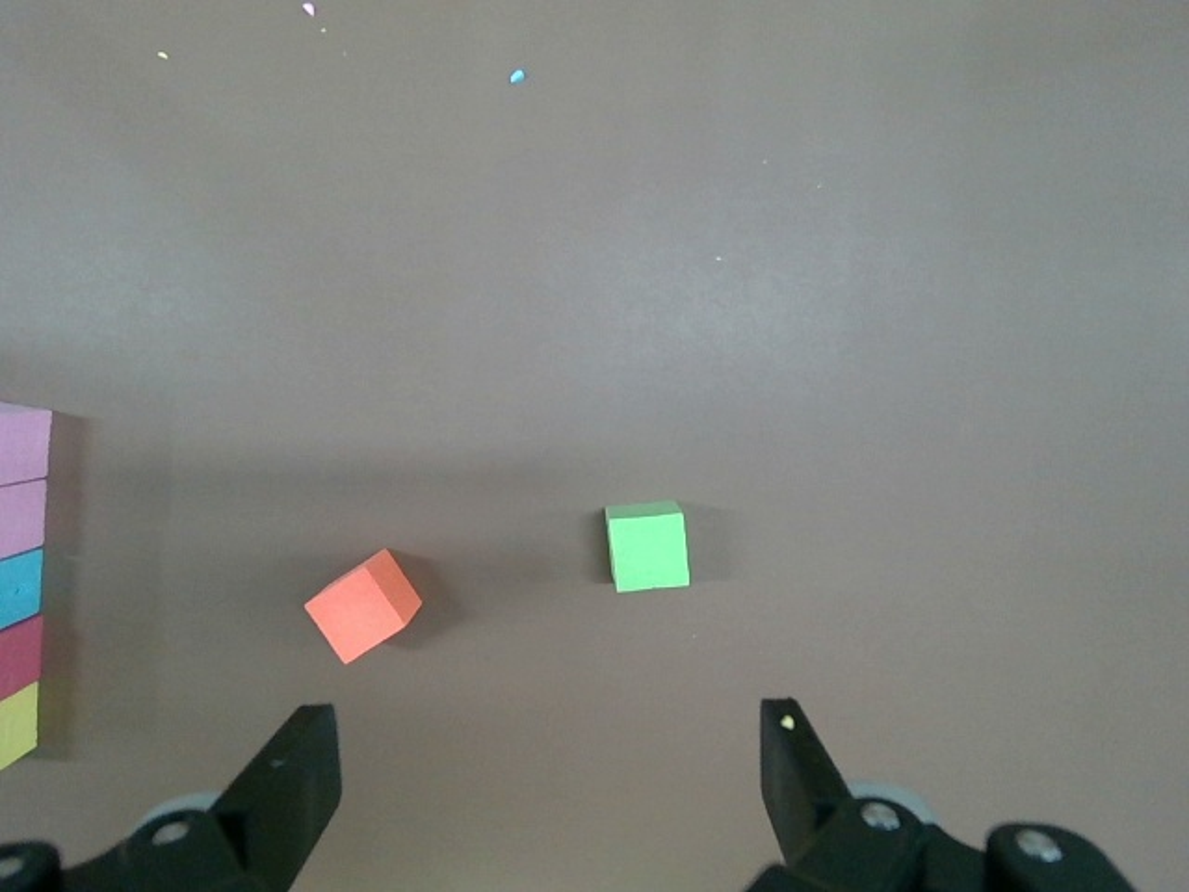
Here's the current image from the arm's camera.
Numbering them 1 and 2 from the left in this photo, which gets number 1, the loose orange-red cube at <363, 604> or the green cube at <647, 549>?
the loose orange-red cube
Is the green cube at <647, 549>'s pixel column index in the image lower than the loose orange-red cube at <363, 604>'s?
no
